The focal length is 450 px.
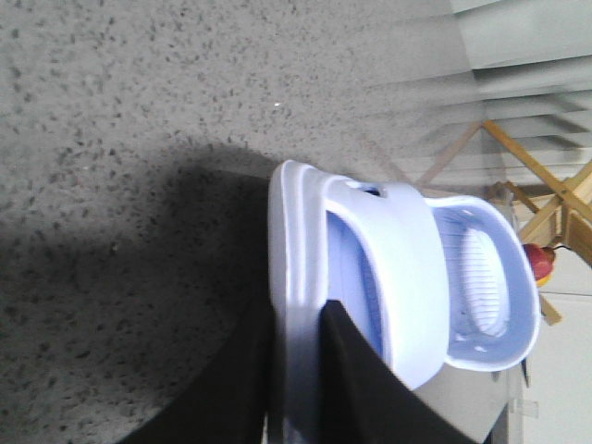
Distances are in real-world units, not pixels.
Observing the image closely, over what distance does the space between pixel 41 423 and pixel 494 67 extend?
871 millimetres

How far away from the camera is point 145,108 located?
14.8 cm

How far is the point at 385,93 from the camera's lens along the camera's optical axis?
1.202 ft

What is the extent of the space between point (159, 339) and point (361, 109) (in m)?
0.219

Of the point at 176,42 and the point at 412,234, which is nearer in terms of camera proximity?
the point at 176,42

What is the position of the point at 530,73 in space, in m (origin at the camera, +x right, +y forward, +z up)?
(0.424, 0.834, 0.236)

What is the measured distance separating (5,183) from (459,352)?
0.230 metres

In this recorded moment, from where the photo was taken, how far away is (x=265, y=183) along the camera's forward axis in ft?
0.690

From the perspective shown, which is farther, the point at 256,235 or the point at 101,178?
the point at 256,235

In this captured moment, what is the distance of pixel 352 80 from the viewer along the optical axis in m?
0.305

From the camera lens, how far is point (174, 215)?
15.9cm

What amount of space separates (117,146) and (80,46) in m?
0.029

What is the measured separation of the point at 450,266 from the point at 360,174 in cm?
8.9

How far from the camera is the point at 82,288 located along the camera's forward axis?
12.8 cm

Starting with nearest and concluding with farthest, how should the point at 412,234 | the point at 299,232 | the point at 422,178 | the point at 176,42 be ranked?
the point at 299,232, the point at 176,42, the point at 412,234, the point at 422,178

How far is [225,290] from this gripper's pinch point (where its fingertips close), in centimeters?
7.3

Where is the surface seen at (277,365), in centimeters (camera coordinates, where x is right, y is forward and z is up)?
(-0.4, 10.0, -3.5)

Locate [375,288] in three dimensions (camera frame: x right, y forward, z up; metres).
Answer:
(0.030, 0.176, -0.033)

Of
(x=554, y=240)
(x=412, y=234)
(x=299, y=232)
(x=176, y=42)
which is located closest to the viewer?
(x=299, y=232)

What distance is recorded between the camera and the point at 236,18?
7.54 inches

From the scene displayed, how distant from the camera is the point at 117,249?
13.8 cm

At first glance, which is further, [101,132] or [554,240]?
[554,240]

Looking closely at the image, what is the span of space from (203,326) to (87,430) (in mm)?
52

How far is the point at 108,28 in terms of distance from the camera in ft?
0.447

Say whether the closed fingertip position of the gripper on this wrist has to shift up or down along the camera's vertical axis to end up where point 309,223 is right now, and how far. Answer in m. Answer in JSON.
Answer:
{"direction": "up", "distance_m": 0.028}

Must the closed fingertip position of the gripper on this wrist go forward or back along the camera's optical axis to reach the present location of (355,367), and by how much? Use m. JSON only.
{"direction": "back", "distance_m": 0.034}

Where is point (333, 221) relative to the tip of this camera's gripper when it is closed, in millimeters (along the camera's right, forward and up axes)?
(14, 50, 27)
